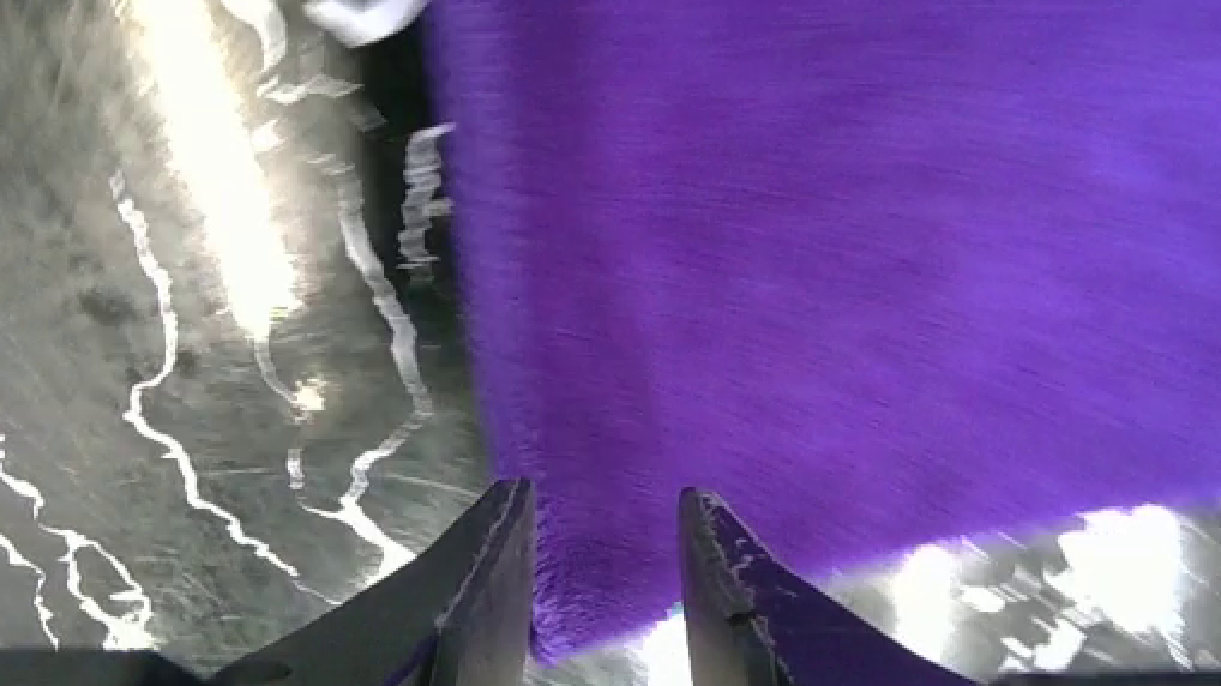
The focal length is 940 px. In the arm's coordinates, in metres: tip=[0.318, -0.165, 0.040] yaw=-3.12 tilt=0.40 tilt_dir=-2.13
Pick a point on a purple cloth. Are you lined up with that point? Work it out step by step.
Purple cloth: at (915, 154)
Spot straight below the gripper: (582, 444)
Gap right in the image ≈ 0.055 m
Gap up in the image ≈ 0.050 m
Image right, in the arm's axes = (cos(yaw), sin(yaw)) = (cos(-3.12), sin(-3.12)) = (-1.000, -0.022)
Image up, in the arm's axes = (-sin(yaw), cos(yaw)) = (0.022, -1.000)
Move = gap right × image right + gap up × image up = 0.055 × (-1.000, -0.022) + 0.050 × (0.022, -1.000) = (-0.054, -0.051) m
New position = tip + move = (0.318, -0.165) + (-0.054, -0.051) = (0.264, -0.216) m
Distance to move = √((-0.054)² + (-0.051)²) = 0.074 m
Lined up (within 0.02 m)? 0.074 ≥ 0.02, so no
